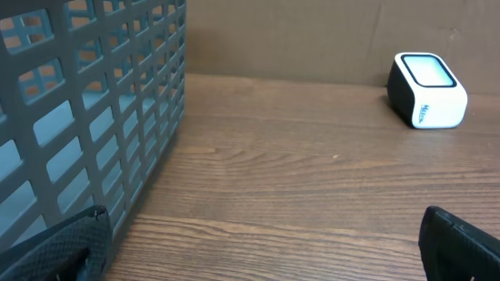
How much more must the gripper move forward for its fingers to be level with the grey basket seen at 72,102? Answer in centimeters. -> Roughly 7 cm.
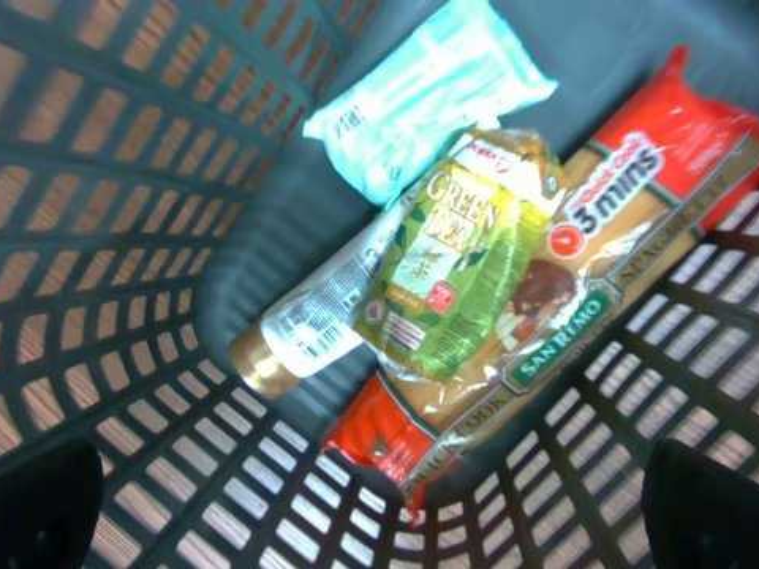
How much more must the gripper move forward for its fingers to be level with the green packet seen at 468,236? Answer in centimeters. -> Roughly 19 cm.
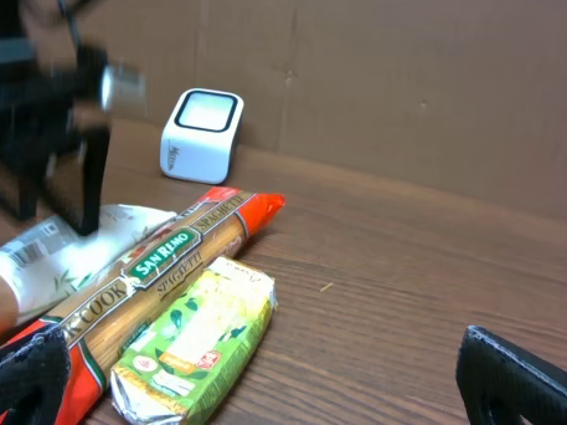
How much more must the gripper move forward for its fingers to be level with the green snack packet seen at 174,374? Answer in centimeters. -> Roughly 10 cm.
